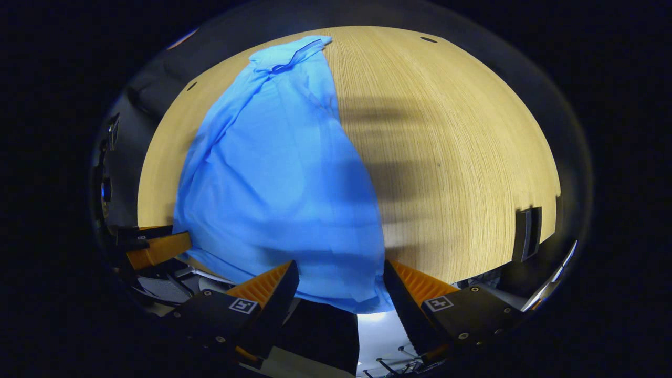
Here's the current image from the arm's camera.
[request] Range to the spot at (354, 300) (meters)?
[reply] 0.135 m
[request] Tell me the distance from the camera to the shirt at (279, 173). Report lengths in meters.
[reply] 0.162 m
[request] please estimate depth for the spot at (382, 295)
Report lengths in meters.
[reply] 0.131 m
